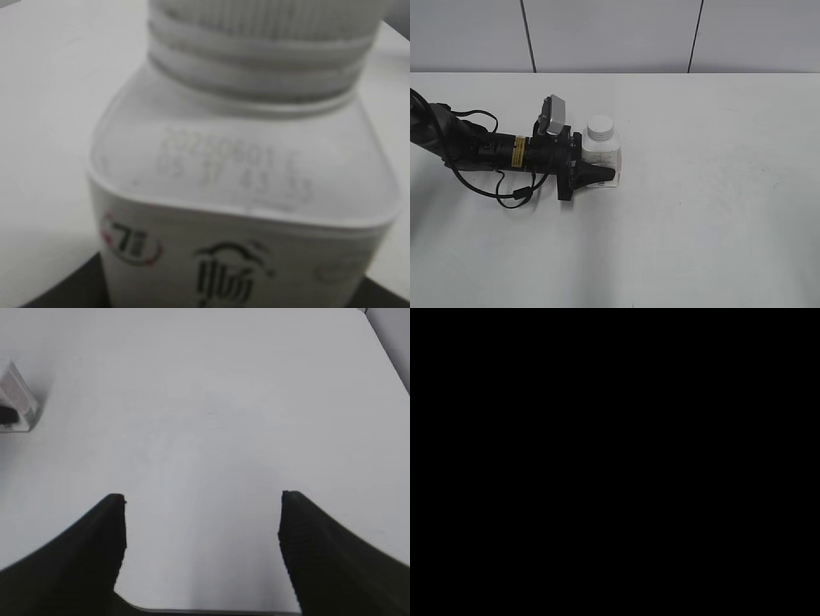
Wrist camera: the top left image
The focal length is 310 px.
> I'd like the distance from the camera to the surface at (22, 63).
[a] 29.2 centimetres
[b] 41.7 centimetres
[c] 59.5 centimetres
[a] 29.2 centimetres
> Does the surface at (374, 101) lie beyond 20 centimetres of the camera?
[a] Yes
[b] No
[a] Yes
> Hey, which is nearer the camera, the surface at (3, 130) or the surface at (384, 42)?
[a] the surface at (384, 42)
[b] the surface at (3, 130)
[b] the surface at (3, 130)
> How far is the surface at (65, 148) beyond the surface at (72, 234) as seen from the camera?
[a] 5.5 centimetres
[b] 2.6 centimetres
[a] 5.5 centimetres
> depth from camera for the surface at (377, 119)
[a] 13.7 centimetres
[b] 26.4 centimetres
[b] 26.4 centimetres
